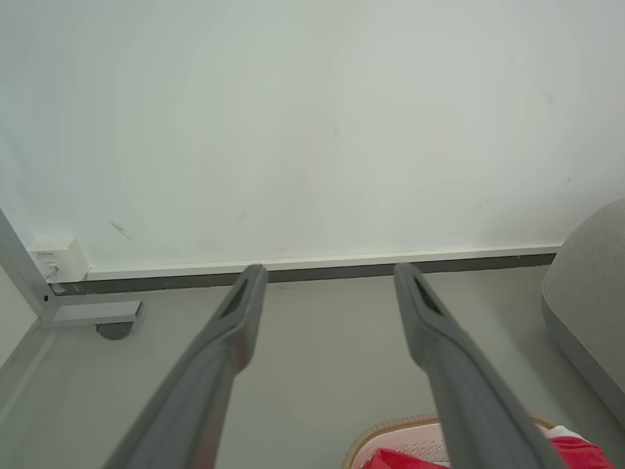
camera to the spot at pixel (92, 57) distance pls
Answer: That's 529 millimeters.
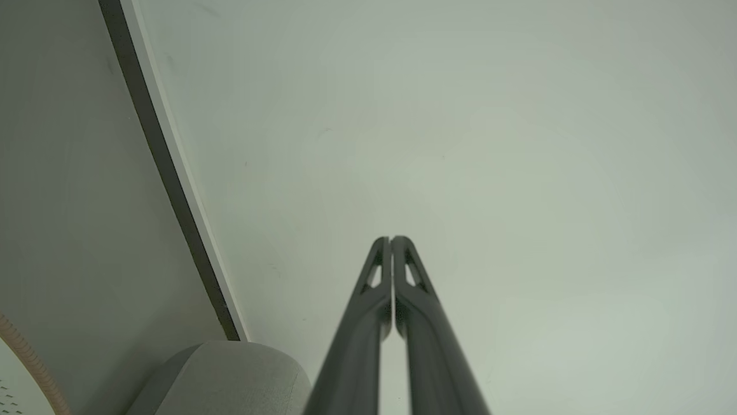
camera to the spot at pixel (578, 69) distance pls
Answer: That's 546 millimeters.
